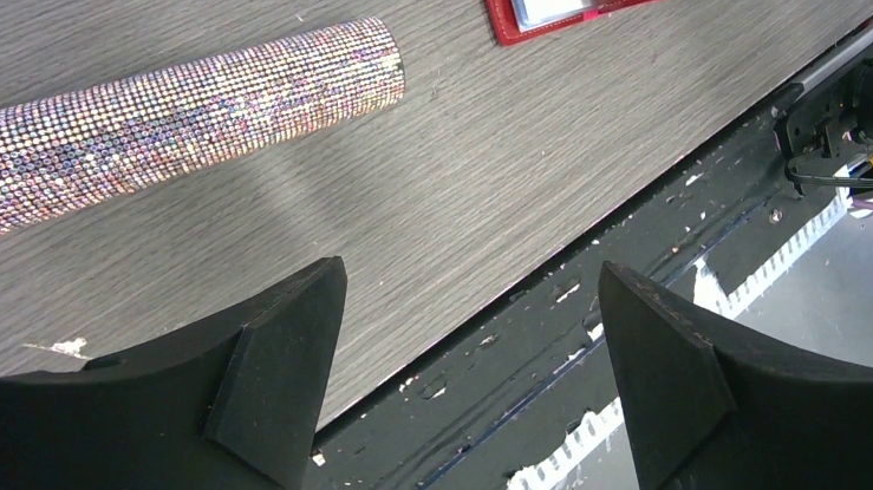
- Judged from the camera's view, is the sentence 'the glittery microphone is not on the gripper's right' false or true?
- True.
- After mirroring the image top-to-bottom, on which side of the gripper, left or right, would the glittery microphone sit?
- Left.
